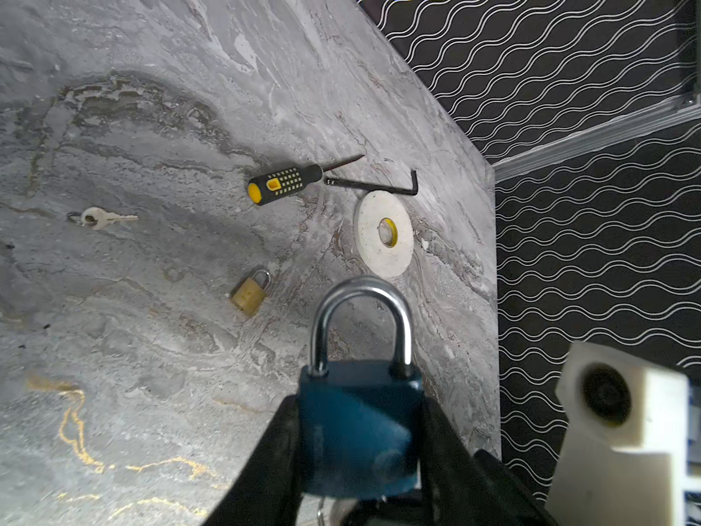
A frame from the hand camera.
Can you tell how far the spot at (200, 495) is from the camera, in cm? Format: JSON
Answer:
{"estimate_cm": 24.6}
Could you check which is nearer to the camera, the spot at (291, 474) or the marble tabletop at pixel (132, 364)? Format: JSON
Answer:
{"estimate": "spot at (291, 474)"}
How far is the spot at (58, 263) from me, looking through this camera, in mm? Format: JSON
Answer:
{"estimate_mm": 205}
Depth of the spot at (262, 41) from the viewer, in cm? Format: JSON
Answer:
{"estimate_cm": 32.7}
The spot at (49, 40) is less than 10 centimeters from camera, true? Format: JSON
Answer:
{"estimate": false}
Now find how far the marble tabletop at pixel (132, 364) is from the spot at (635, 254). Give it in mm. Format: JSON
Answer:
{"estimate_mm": 777}
